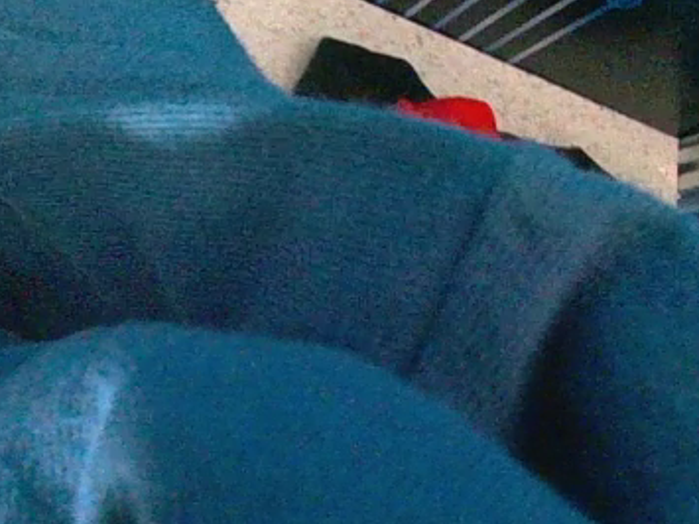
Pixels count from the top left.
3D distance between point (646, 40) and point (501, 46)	8 cm
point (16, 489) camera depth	7 cm
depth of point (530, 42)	43 cm
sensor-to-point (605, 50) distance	43 cm
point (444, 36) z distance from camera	43 cm
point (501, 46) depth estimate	43 cm
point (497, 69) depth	44 cm
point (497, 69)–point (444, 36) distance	4 cm
